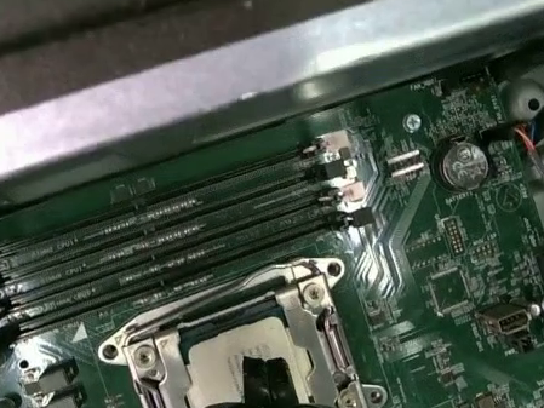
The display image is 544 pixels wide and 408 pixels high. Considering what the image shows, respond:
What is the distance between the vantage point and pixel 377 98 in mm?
204

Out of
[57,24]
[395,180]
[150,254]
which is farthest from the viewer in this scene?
[395,180]

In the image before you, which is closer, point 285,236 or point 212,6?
point 212,6

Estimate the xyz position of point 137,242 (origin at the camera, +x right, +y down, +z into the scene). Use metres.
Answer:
(-0.052, 0.015, 0.184)

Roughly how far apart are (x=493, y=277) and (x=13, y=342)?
19.8 cm

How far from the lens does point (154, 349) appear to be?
0.596 ft

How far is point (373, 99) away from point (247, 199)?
6.8cm

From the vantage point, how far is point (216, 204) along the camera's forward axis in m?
0.189

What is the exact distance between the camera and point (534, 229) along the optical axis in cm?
21.8

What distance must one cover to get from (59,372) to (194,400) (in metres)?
0.051

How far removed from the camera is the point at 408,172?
207 millimetres

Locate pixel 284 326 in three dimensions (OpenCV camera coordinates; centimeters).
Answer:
(0.4, 4.7, 18.8)

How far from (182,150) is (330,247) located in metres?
0.072

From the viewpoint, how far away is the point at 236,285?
0.191 metres

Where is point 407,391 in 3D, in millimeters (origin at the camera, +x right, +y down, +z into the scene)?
(57, 79, 207)

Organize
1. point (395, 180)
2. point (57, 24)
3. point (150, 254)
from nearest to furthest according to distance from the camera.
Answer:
point (57, 24), point (150, 254), point (395, 180)

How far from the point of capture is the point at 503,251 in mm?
216

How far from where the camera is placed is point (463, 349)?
0.212 meters

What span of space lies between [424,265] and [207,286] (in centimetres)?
9.2

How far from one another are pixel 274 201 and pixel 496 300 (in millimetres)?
107

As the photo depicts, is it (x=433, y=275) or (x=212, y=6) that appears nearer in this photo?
(x=212, y=6)

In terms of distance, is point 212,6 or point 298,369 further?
point 298,369

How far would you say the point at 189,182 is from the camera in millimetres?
188
